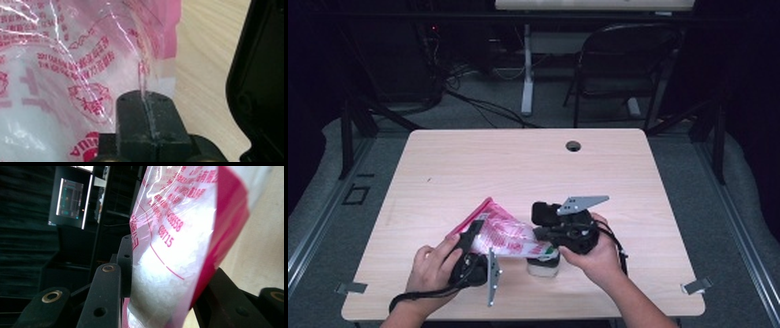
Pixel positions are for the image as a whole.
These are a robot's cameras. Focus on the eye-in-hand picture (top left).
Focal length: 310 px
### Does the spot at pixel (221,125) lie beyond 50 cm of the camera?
nope

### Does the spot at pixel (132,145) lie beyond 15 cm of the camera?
nope

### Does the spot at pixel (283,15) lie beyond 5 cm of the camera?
yep

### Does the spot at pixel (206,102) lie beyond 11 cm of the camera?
yep

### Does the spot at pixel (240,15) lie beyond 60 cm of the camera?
nope

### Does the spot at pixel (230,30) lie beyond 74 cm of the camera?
nope

